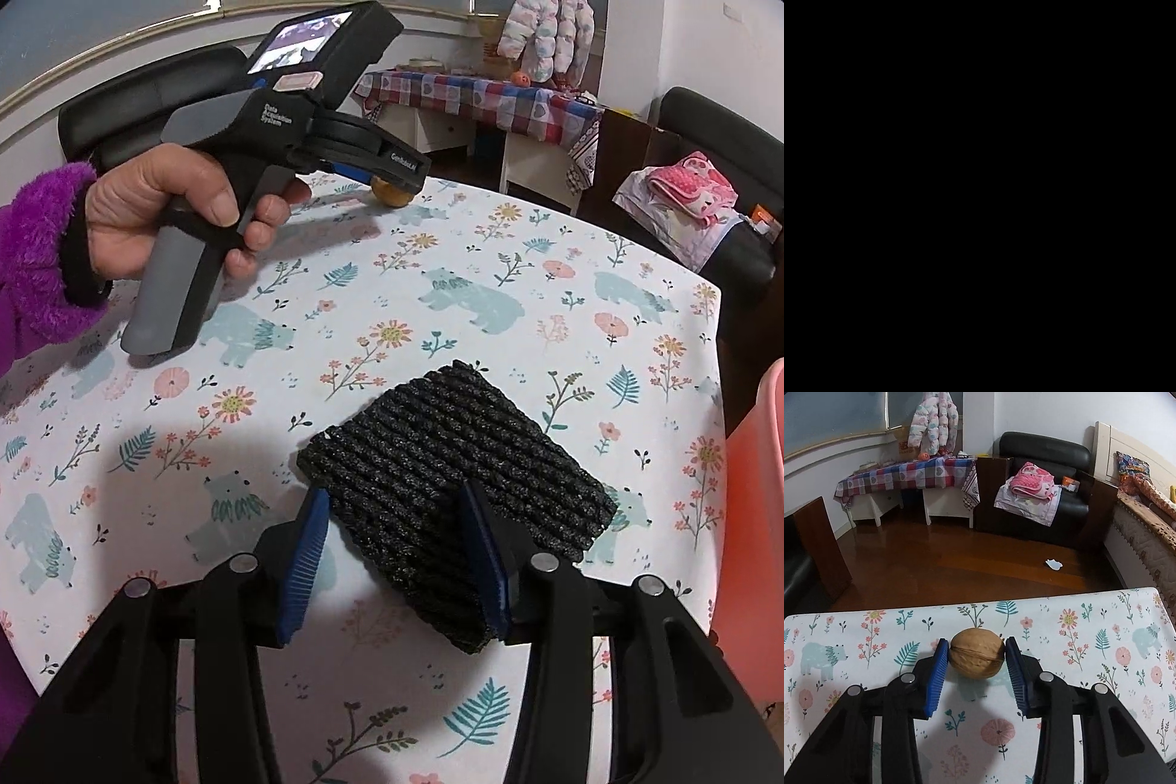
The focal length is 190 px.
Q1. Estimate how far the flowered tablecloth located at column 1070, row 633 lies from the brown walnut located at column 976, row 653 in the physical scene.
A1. 3.8 inches

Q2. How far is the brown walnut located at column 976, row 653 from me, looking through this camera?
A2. 4.3 inches

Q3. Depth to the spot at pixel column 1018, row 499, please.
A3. 39.3 inches

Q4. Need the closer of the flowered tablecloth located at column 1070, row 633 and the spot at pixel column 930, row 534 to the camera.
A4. the flowered tablecloth located at column 1070, row 633

